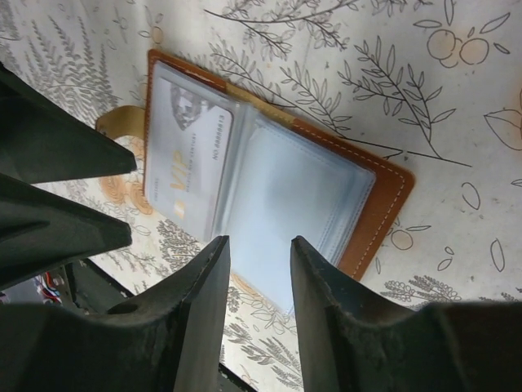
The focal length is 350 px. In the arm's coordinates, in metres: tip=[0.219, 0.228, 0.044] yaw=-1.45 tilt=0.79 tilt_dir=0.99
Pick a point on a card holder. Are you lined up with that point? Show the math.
Card holder: at (263, 181)
Going straight down, the gripper lands at: (293, 221)
Error right in the image ≈ -0.017 m
Error up in the image ≈ 0.016 m
Image right, in the arm's axes = (cos(yaw), sin(yaw)) = (cos(-1.45), sin(-1.45)) = (0.121, -0.993)
Image up, in the arm's axes = (-sin(yaw), cos(yaw)) = (0.993, 0.121)
Move = error right · image right + error up · image up = -0.017 · (0.121, -0.993) + 0.016 · (0.993, 0.121) = (0.014, 0.019) m
Goal = tip + move = (0.219, 0.228) + (0.014, 0.019) = (0.233, 0.247) m
Distance to move = √(0.014² + 0.019²) = 0.024 m
Lined up (within 0.02 m)? 0.024 ≥ 0.02, so no
